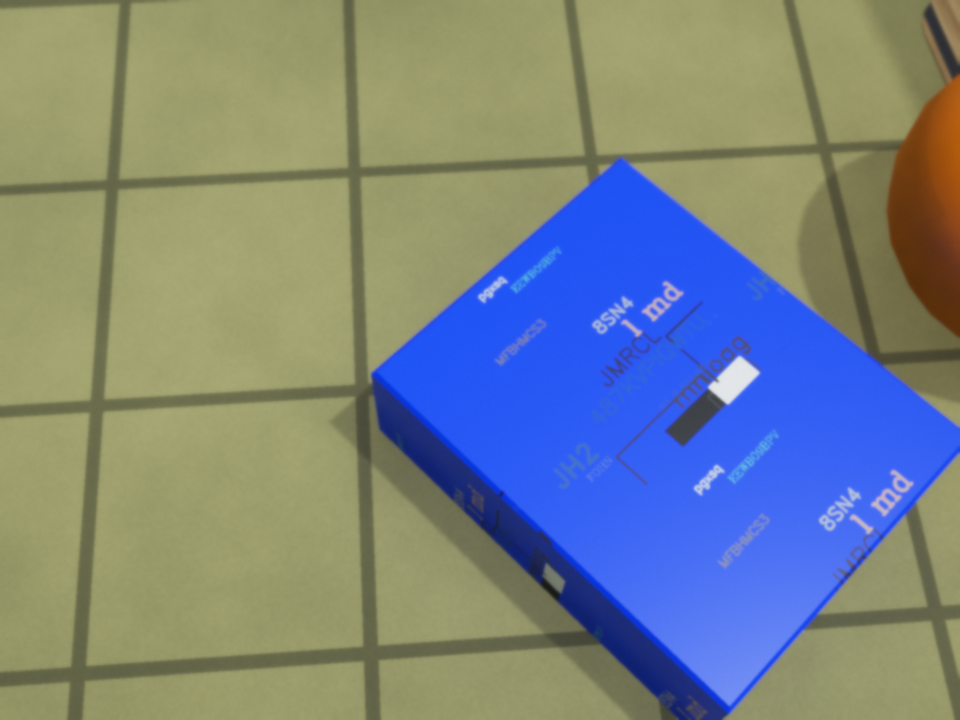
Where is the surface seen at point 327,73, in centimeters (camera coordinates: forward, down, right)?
(28.4, -6.8, -3.6)

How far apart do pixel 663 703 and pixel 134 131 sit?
0.565ft

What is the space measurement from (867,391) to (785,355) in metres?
0.016

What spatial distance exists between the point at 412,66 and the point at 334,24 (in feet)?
0.076

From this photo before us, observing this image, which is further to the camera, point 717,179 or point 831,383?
point 717,179

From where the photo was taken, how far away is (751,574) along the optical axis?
203 mm

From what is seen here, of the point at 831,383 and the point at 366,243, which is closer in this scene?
the point at 831,383

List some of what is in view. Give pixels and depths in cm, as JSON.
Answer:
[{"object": "box", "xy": [662, 438], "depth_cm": 21.3}]

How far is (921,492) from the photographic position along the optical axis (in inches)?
8.28

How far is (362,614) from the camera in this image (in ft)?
0.747

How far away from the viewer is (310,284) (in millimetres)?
259

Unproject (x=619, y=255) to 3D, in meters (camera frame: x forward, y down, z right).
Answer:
(0.230, -0.020, 0.027)

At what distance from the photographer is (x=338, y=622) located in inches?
8.93

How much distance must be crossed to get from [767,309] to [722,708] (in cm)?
7.5

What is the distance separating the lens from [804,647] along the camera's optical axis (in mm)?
227

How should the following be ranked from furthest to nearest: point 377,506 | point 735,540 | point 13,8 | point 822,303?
point 13,8 > point 822,303 > point 377,506 > point 735,540

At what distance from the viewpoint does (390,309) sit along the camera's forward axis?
256 mm

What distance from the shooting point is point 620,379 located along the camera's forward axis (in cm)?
21.8
